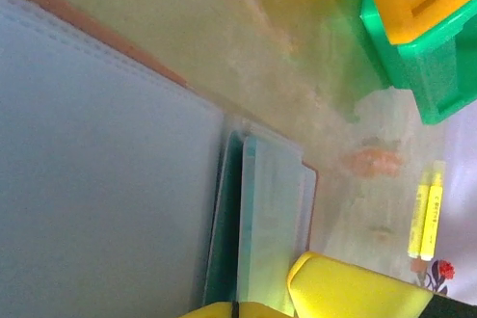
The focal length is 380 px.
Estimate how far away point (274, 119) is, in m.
0.14
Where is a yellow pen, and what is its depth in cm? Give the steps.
Pixel: (431, 210)
Edges: (426, 260), (440, 161)
Size in pixels = √((440 - 426)² + (260 - 161)²) = 100 px
True size ≈ 13.8 cm
Depth = focal length × true size / size in pixels = 380 × 13.8 / 100 = 52.4 cm
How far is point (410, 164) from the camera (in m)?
0.37
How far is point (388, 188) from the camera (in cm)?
31.0
